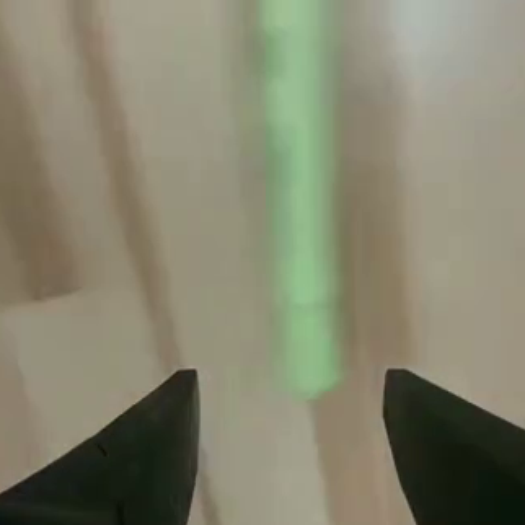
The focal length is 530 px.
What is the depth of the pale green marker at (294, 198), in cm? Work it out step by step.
Physical size ≈ 1.8 cm
Edges: (272, 200), (333, 197)
Size in the image = √((333 − 272)² + (200 − 197)²) = 61 px
Depth = focal length × physical size / size in the image = 530 × 1.8 / 61 = 15.6 cm
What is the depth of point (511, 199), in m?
0.157
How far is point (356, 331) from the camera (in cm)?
16.7
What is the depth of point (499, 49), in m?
0.146
